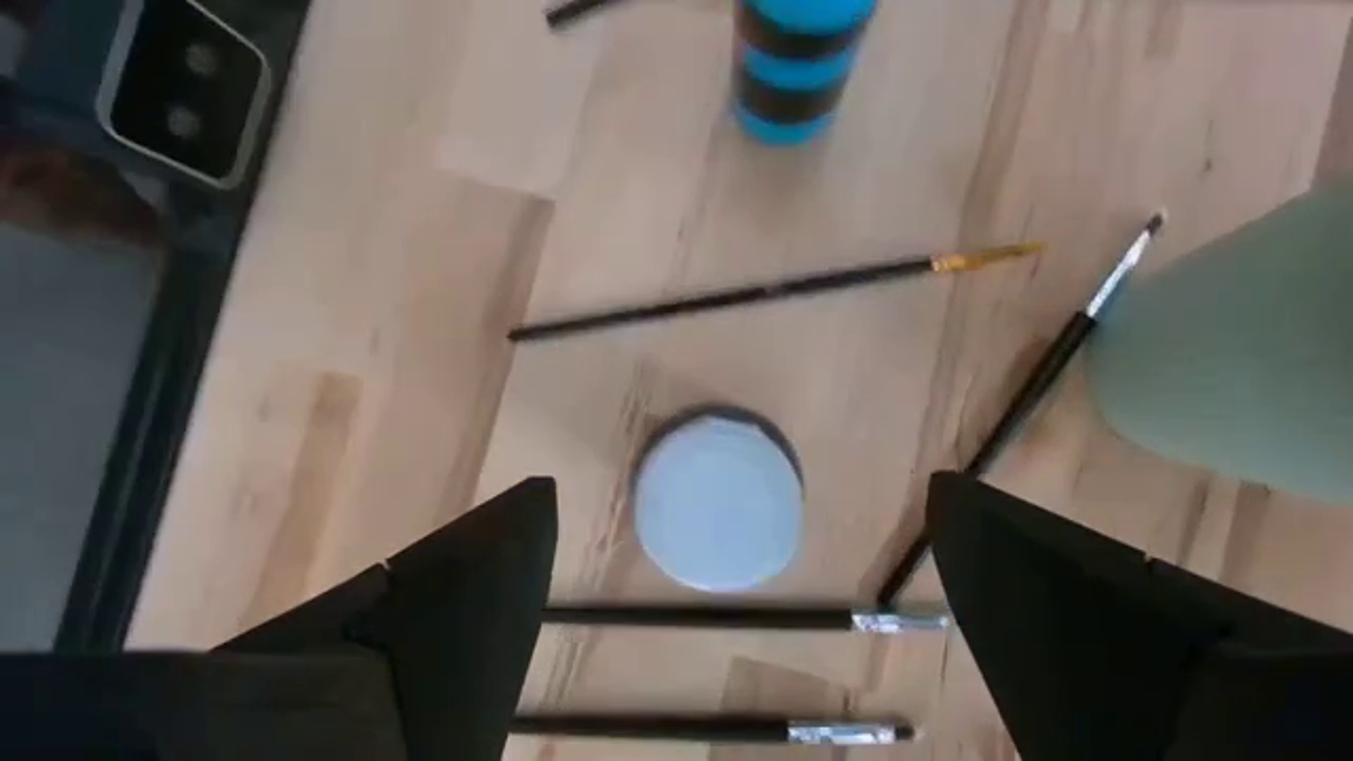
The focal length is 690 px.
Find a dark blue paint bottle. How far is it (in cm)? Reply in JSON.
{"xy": [800, 34], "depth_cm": 15.1}
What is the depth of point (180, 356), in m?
0.217
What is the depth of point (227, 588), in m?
0.213
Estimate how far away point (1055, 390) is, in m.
0.206
